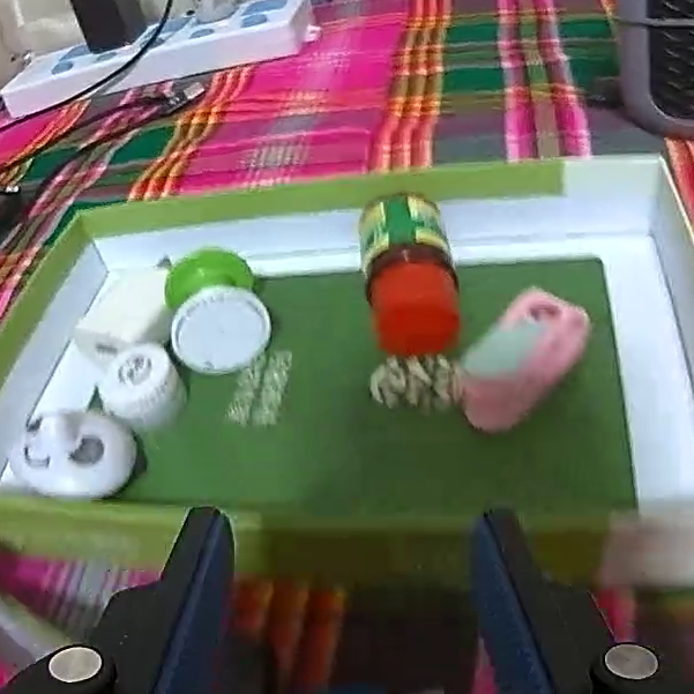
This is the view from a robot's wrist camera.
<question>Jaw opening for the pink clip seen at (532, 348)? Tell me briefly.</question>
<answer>About 27 mm across.</answer>
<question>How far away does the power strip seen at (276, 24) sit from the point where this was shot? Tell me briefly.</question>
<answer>Its depth is about 448 mm.</answer>
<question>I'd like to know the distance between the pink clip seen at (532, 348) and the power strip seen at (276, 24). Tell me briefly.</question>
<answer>My estimate is 347 mm.</answer>
